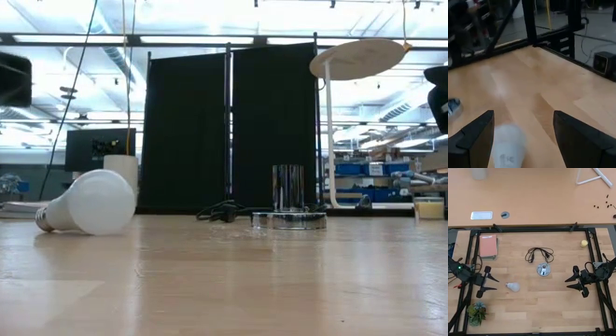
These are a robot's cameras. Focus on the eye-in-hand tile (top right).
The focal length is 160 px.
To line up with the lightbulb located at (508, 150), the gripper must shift left.
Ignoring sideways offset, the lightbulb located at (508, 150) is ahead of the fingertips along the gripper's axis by 8 centimetres.
